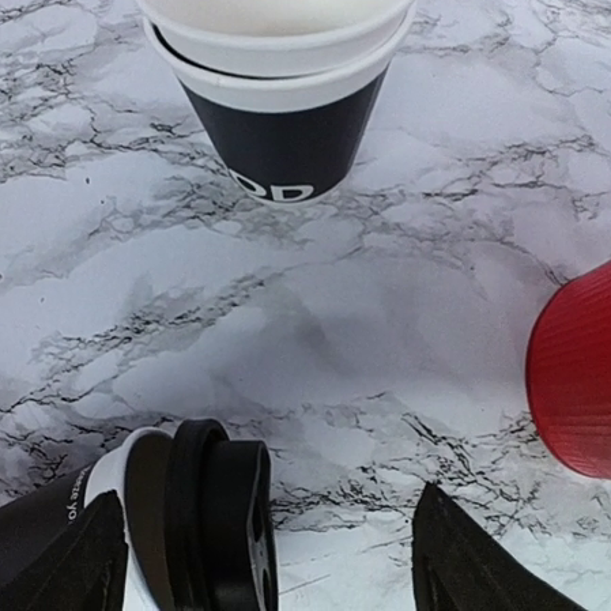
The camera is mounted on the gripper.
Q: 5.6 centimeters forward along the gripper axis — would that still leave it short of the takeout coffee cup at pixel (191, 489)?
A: no
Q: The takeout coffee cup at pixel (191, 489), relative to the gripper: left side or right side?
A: left
